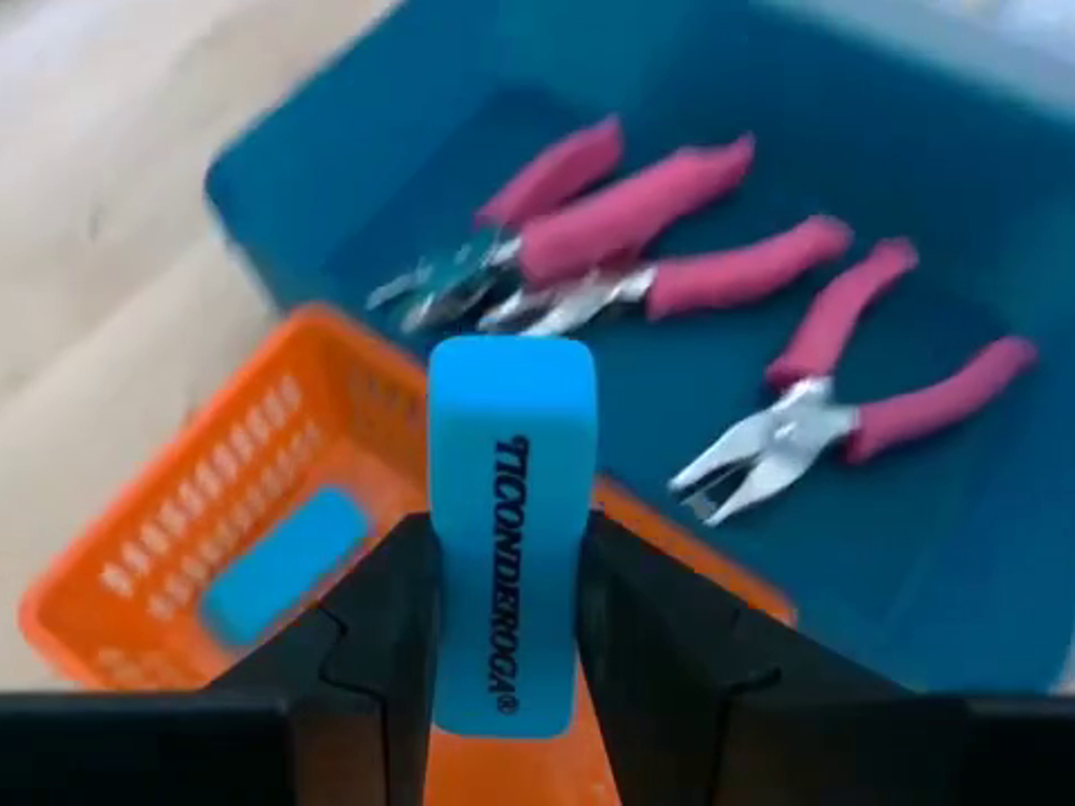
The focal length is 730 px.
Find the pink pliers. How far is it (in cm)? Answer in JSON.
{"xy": [776, 439], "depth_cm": 23.9}
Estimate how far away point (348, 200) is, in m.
0.29
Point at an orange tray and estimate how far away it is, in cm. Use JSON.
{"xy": [314, 422], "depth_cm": 23.7}
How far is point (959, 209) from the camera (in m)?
0.26
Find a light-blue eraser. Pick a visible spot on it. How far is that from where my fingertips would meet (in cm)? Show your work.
Where the fingertips would meet: pixel (498, 537), depth ≈ 11.0 cm
Light-blue eraser: pixel (511, 381), depth ≈ 8.7 cm
Forward = object depth - fingertip depth = 8.7 - 11.0 = -2.3 cm
Right of the fingertips ≈ -0.1 cm
Down from the fingertips ≈ -2.3 cm
Distance = √(forward² + right² + down²) = √((-2.3)² + (-0.1)² + (-2.3)²) = 3.3 cm
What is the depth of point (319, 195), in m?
0.27
